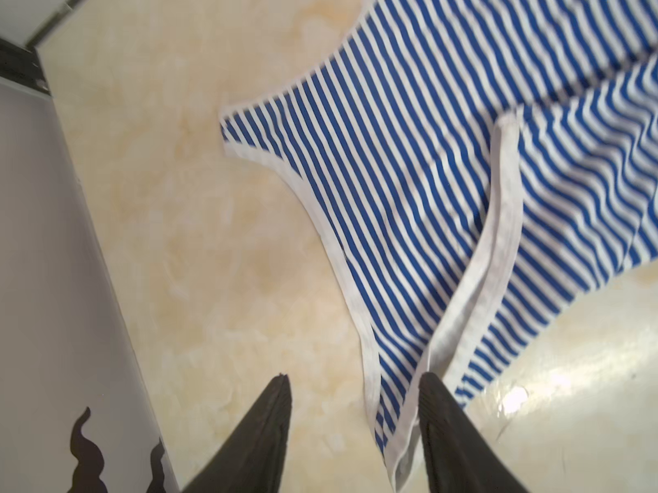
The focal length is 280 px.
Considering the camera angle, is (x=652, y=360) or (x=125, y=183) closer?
(x=652, y=360)

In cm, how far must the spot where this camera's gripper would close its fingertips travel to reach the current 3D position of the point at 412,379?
12.8

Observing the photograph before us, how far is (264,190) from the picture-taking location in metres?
0.242

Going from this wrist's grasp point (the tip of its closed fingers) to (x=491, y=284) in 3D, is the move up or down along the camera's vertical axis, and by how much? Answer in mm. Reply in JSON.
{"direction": "up", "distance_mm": 23}

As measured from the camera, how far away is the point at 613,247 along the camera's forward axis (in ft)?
0.521

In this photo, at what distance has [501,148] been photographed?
17.8 cm

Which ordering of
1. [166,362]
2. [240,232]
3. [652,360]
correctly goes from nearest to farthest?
[652,360], [240,232], [166,362]

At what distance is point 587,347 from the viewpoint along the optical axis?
16.7 cm

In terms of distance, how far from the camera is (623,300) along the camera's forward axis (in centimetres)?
16.0

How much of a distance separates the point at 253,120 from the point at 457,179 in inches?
6.95

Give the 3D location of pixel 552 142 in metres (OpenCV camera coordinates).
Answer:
(0.148, -0.065, 0.170)

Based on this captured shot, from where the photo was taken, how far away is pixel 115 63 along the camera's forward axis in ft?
0.974

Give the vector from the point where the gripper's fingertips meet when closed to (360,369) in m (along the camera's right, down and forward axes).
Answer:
(0.018, 0.042, 0.120)

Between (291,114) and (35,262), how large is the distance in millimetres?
319

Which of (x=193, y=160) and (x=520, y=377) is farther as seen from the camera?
(x=193, y=160)

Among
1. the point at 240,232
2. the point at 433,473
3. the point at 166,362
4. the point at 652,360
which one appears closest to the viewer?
the point at 433,473

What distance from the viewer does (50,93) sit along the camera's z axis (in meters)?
0.343

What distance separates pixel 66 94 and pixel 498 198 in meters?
0.446

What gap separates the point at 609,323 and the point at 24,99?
1.970ft

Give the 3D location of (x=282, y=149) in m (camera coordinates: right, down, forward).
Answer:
(-0.039, -0.077, 0.236)

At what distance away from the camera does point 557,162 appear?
170 millimetres

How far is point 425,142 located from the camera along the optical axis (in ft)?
0.646

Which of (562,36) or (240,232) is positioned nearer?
(562,36)

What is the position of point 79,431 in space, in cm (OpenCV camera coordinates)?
(-24.1, 16.8, 29.1)

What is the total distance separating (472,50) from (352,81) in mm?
88

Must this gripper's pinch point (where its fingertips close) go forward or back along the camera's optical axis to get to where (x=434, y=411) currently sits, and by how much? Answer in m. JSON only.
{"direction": "back", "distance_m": 0.018}

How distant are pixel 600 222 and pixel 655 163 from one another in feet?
0.145
